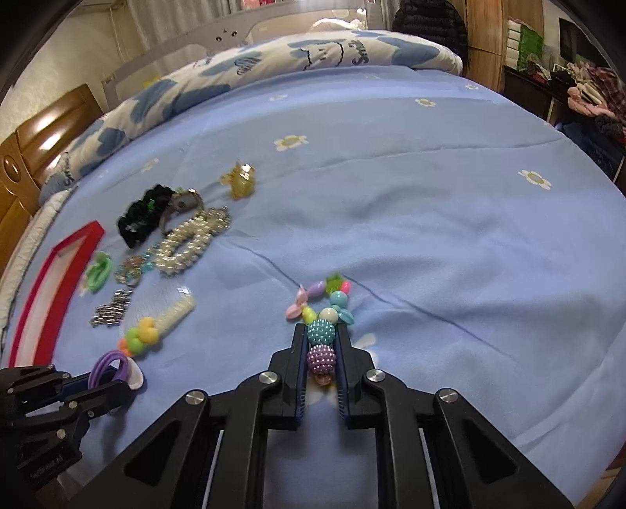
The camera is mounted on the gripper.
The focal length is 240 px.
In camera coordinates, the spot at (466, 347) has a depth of 11.2 centimetres.
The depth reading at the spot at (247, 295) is 16.0 centimetres.
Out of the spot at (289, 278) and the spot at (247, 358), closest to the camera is the spot at (247, 358).
